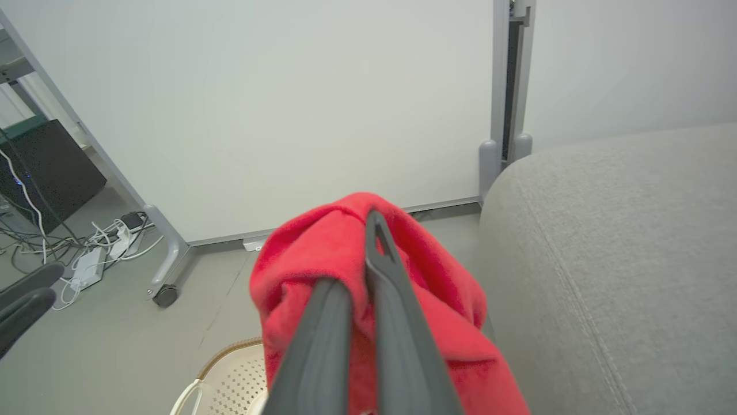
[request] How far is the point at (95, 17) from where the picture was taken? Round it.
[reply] Approximately 0.52 m.
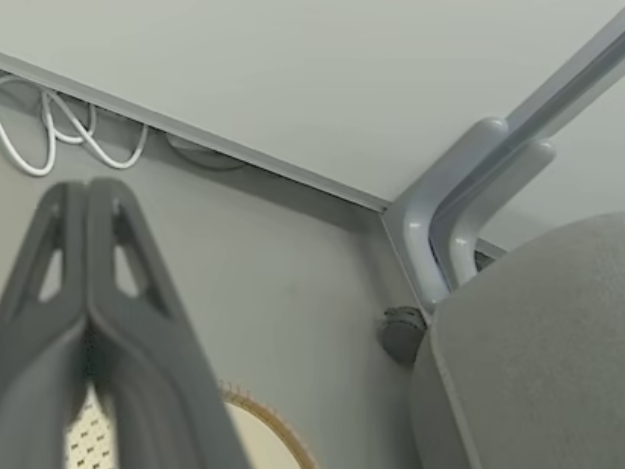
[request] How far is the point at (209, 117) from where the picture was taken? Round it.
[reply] Approximately 0.83 m.
